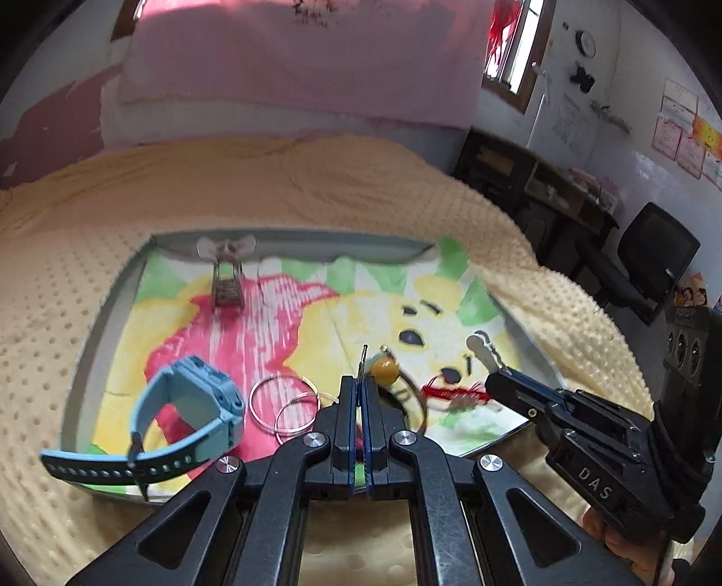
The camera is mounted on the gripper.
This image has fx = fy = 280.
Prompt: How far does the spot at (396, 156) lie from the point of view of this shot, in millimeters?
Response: Depth: 690 mm.

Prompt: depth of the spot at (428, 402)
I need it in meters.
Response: It's about 0.183 m away.

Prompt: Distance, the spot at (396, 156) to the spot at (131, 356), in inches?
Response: I'd say 30.3 in.

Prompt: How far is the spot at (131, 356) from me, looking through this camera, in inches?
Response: Around 6.1 in.

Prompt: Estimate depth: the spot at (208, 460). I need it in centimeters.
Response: I'd estimate 10.3 cm.

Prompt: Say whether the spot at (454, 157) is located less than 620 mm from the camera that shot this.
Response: No

